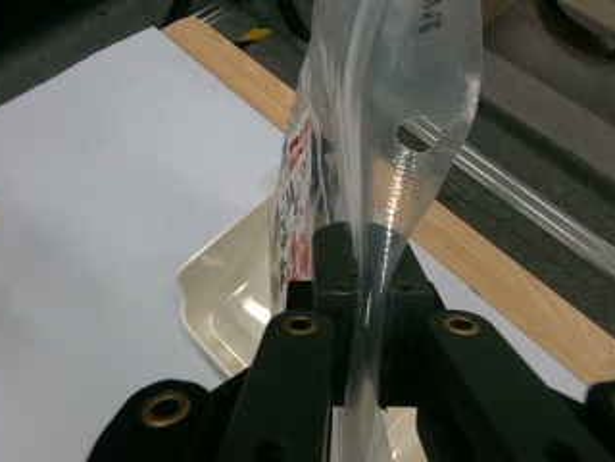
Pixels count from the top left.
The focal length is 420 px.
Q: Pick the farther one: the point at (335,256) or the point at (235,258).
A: The point at (235,258)
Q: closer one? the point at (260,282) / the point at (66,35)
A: The point at (260,282)
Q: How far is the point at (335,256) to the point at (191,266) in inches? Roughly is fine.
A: Roughly 10 inches
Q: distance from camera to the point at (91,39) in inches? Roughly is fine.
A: Roughly 56 inches
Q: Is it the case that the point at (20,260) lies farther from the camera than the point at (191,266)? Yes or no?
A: Yes
